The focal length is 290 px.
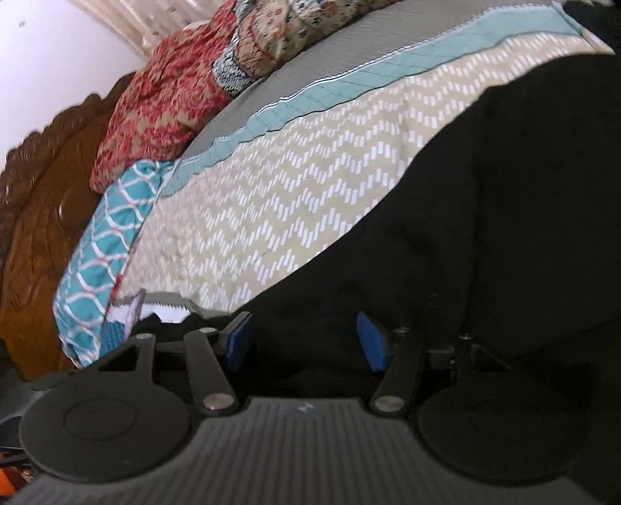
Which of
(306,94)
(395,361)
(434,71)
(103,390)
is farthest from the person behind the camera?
(306,94)

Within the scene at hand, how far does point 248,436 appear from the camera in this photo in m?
0.046

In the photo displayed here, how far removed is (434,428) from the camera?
0.150 feet

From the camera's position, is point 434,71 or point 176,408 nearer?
point 176,408

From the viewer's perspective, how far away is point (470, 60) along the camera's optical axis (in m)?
0.209

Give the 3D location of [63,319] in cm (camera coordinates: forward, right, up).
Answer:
(57.4, -67.1, -18.7)

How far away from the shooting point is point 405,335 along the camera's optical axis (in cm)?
9.1

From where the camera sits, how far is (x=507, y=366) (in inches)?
2.52

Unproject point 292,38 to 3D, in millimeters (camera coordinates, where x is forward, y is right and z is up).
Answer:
(493, -27, 456)

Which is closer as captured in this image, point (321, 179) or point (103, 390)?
point (103, 390)

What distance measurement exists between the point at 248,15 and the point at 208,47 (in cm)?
23.2

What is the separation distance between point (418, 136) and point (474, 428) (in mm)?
230

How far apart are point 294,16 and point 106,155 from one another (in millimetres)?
828

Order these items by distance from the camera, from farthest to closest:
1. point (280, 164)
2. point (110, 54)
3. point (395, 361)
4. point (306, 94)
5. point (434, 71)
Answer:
point (110, 54) > point (306, 94) > point (280, 164) > point (434, 71) > point (395, 361)

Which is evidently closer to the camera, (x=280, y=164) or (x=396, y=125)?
(x=396, y=125)

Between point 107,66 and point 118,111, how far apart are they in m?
0.397

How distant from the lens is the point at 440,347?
8.2cm

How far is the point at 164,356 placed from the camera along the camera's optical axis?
80 millimetres

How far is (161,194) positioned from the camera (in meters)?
0.704

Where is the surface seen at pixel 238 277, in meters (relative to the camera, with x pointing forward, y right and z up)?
(0.287, -0.068, -0.026)

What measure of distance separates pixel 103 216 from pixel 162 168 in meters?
0.237

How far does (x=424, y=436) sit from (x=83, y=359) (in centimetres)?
82.1

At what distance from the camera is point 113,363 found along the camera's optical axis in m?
0.068
